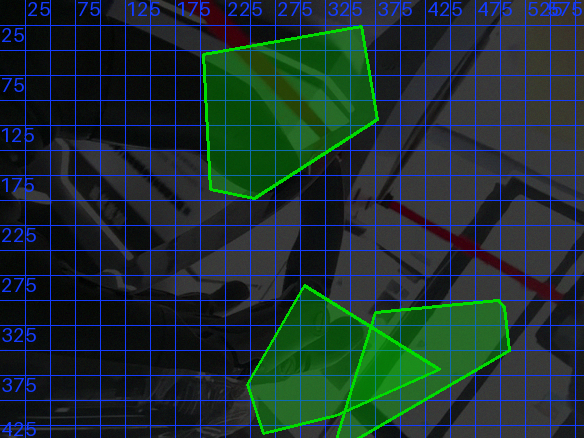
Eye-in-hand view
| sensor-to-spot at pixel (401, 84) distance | 1151 millimeters |
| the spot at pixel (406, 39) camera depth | 1169 millimeters |
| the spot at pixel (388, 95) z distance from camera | 1161 millimeters |
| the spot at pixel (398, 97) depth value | 1146 millimeters |
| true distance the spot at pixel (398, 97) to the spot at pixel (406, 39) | 182 millimeters |
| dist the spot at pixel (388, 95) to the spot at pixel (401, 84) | 47 millimeters |
